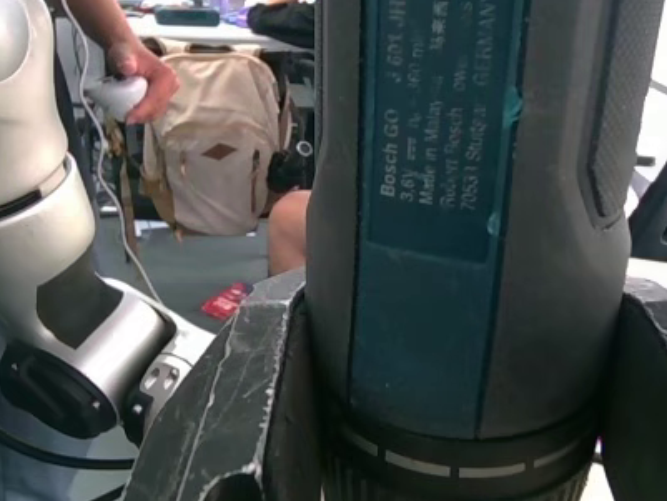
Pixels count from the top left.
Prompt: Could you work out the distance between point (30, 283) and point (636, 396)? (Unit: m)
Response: About 0.295 metres.

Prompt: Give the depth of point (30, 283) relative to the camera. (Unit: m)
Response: That's 0.314 metres.

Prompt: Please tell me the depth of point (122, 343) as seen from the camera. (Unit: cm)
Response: Roughly 34.0 centimetres from the viewpoint.

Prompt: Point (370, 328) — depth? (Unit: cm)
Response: Maybe 7.1 centimetres.

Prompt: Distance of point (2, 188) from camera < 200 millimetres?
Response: no

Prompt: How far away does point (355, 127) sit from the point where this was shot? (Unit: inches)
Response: That's 2.5 inches.

